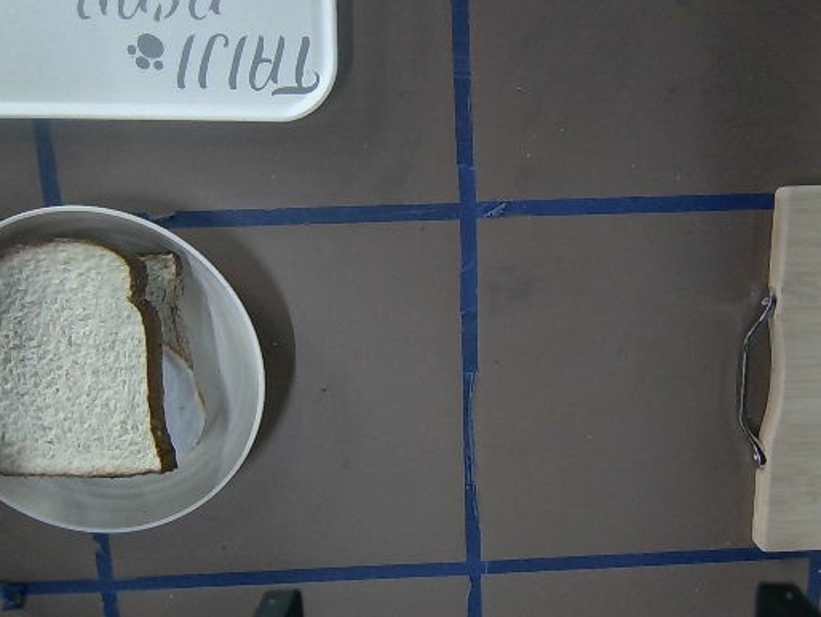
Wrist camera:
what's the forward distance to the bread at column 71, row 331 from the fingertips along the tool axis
266 mm
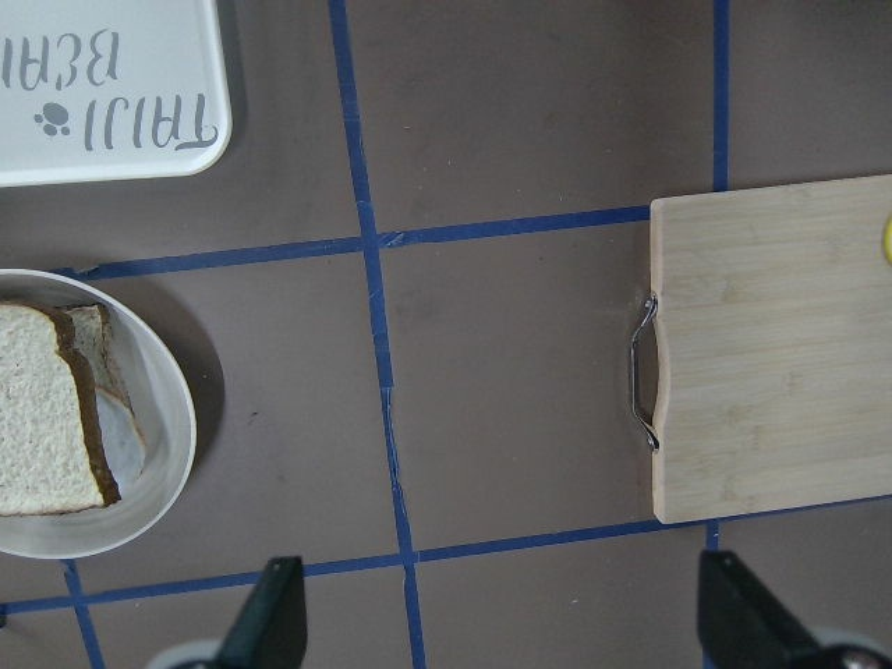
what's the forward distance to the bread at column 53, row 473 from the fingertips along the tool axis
235 mm
